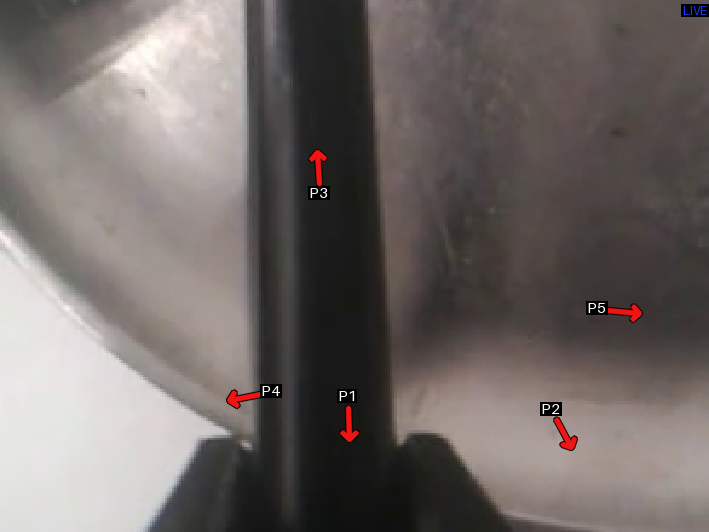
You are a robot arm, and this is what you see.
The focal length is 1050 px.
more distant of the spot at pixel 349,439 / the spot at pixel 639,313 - The spot at pixel 639,313.
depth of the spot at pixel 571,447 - 15.0 cm.
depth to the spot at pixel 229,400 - 16.1 cm.
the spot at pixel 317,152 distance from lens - 11.3 cm.
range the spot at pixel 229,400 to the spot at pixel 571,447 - 5.1 cm.
